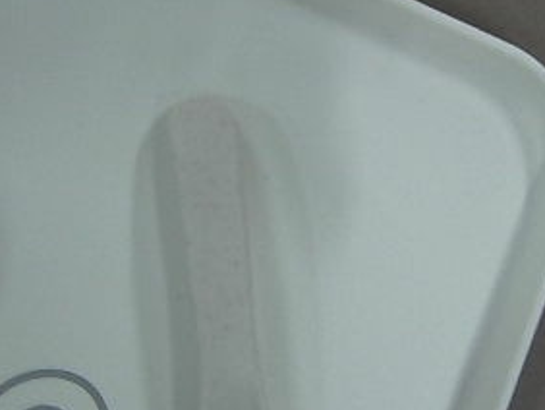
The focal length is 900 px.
Q: Can you measure the surface at <491, 149> to the surface at <60, 18>?
A: ~116 millimetres
Q: need distance the surface at <254, 269> to the surface at <28, 229>
A: Straight line: 56 millimetres.
Q: How far does the surface at <60, 18> lie from the point of view of this shot?
A: About 221 millimetres from the camera.
Q: how far the surface at <194, 10> from the surface at <254, 325>
A: Best guess: 81 millimetres.
Q: Please report the distance between the lens and the surface at <254, 325>.
A: 232 millimetres or so.
Q: If I'm looking through this camera, how far away is the surface at <491, 149>?
A: I'd say 239 millimetres.
